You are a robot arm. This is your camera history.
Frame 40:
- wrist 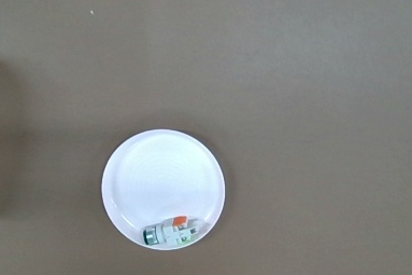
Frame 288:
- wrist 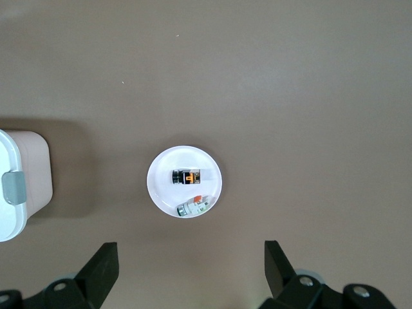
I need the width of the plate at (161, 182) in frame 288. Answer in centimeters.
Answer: 18.5 centimeters
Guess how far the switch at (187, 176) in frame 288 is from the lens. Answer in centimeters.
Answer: 59.2 centimeters
